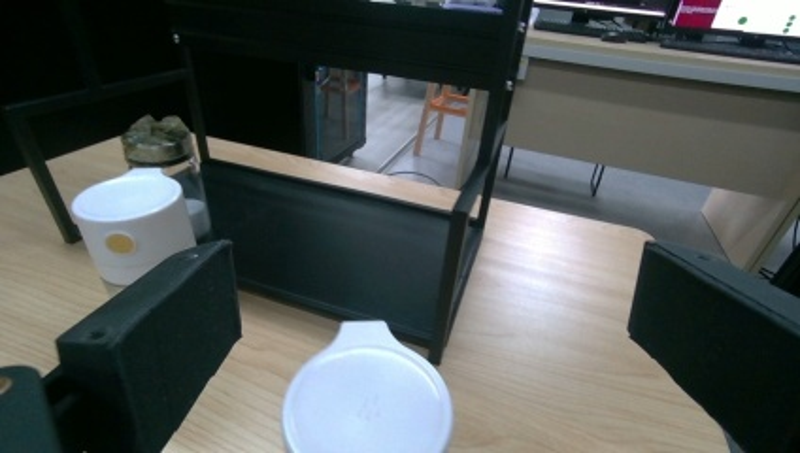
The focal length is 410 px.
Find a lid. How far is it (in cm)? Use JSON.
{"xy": [368, 402], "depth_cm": 14.2}
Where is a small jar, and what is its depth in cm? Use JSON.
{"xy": [157, 140], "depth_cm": 35.4}
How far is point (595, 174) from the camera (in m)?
2.279
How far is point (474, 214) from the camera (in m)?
0.523
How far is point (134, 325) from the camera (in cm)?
5.8
